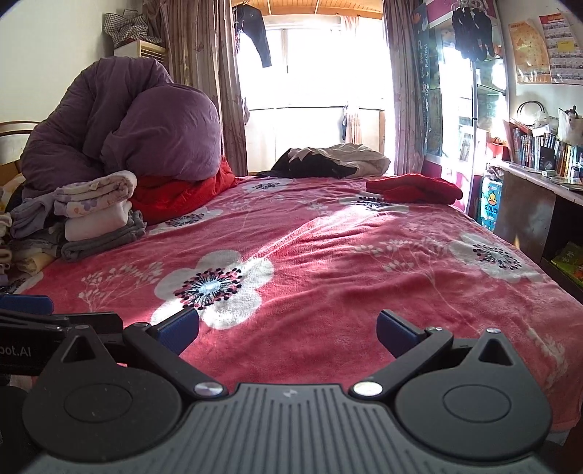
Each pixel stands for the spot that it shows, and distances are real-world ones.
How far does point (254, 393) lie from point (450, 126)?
89.93 inches

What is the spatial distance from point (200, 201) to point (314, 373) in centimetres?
75.6

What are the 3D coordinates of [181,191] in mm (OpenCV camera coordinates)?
(-353, -180, 839)

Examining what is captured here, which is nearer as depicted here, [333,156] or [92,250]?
[92,250]

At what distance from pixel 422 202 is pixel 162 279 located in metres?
0.801

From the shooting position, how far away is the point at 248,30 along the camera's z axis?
7.424ft

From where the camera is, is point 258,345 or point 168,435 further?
point 258,345

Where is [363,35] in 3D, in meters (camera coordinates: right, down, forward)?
(1.028, -2.857, 2.757)

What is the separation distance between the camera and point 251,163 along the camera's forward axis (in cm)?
348.2

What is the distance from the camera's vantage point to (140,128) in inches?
27.31

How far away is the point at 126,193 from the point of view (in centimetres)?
56.6

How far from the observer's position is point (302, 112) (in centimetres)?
337.5

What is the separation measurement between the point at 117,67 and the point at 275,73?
122.07 inches

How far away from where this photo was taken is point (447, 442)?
0.114 ft

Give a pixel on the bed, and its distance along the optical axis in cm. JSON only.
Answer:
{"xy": [328, 255], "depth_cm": 52.1}

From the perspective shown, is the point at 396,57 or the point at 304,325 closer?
the point at 304,325

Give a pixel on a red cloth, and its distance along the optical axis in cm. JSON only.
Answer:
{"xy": [414, 188], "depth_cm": 83.6}

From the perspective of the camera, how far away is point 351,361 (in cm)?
29.7

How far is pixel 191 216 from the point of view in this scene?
2.676ft
